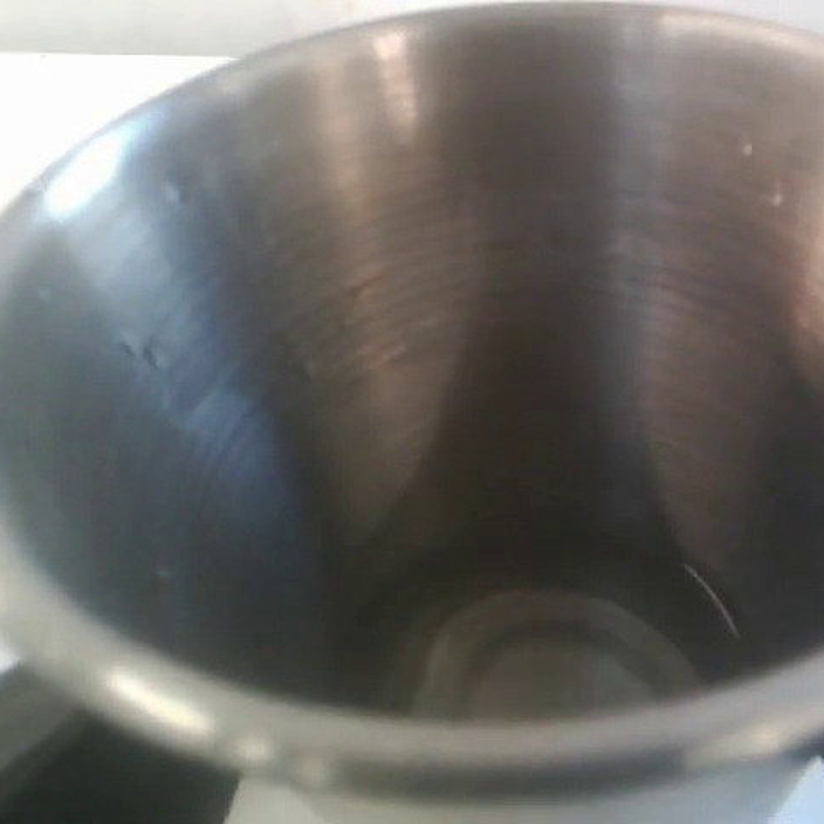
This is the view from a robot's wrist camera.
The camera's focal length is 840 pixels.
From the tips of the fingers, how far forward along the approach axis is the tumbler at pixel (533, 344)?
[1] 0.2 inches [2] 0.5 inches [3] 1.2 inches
3
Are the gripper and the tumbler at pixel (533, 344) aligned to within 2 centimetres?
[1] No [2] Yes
1
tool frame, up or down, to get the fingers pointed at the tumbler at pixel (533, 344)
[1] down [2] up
2
